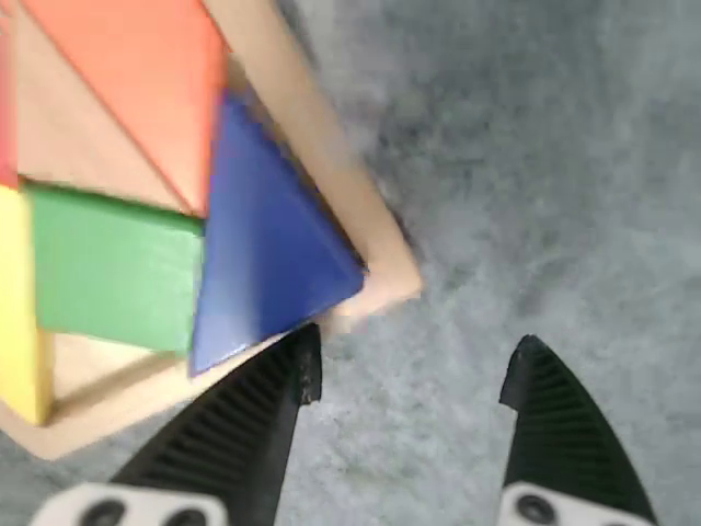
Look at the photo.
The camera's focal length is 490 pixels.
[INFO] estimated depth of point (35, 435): 14.1 cm
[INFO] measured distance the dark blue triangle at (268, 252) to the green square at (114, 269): 3.5 cm
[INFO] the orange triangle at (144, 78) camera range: 9.3 cm
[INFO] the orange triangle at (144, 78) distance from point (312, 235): 4.4 cm
